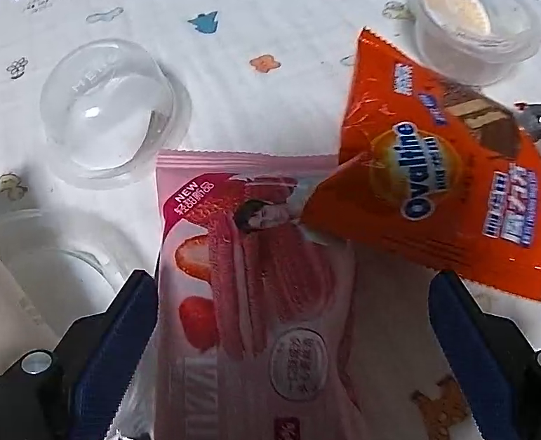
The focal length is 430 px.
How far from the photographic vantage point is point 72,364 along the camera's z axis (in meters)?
0.078

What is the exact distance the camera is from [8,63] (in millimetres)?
203

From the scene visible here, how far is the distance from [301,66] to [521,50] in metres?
0.107

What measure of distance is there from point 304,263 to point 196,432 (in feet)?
0.190

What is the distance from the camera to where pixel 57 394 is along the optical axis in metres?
0.071

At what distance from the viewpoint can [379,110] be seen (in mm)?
143

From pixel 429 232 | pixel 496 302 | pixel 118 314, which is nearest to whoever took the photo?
pixel 118 314

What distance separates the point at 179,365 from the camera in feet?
0.379

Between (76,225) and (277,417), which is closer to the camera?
(277,417)

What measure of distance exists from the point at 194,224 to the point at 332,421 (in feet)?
0.242

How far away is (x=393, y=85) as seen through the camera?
0.152 metres

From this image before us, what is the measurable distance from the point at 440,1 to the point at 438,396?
0.173 m

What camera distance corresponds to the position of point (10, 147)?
18.0 cm

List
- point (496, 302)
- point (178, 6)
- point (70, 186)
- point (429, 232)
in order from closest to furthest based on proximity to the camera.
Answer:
point (429, 232) → point (496, 302) → point (70, 186) → point (178, 6)

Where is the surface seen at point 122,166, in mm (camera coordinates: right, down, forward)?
(-63, -21, 175)

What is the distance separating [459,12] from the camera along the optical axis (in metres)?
0.181

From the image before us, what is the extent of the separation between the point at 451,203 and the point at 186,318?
0.086 m

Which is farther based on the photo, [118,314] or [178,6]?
[178,6]

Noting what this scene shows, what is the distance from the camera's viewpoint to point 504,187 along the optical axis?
125 millimetres

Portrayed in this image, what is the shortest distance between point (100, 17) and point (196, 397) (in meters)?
0.207

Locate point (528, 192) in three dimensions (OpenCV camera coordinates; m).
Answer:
(0.085, -0.007, 0.124)

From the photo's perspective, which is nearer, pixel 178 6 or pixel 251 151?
pixel 251 151

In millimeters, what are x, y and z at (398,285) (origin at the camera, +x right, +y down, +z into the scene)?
(47, 25, 153)
